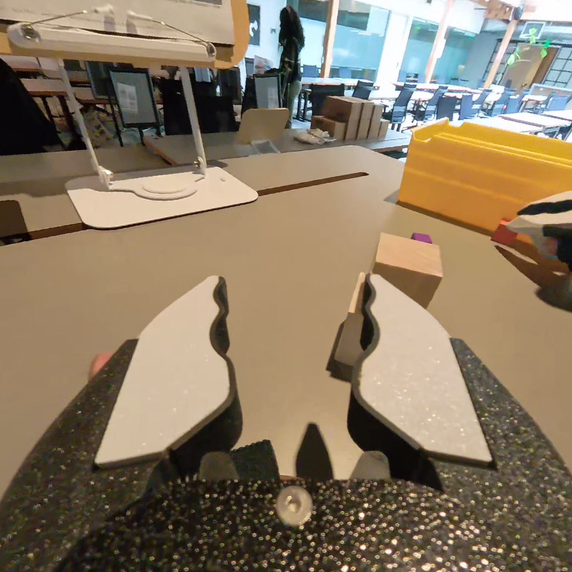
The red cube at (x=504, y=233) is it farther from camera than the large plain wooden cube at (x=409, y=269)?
yes
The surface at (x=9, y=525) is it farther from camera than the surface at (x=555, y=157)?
no
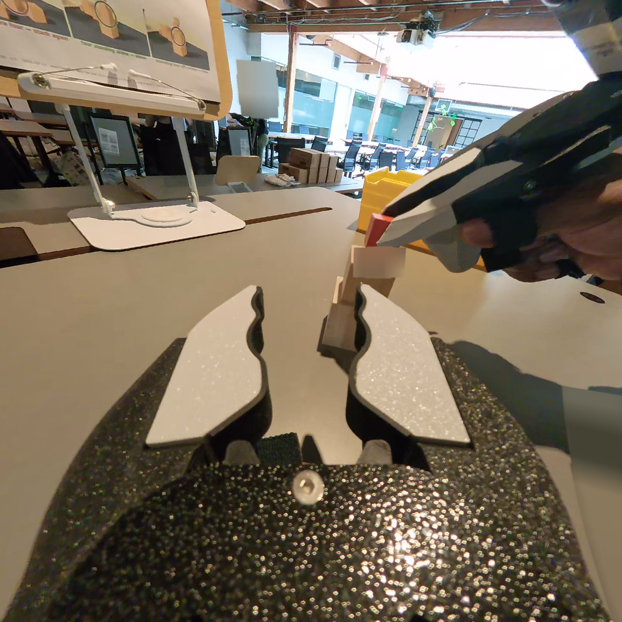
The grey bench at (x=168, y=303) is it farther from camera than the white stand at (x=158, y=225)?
no
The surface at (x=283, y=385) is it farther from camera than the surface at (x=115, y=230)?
no
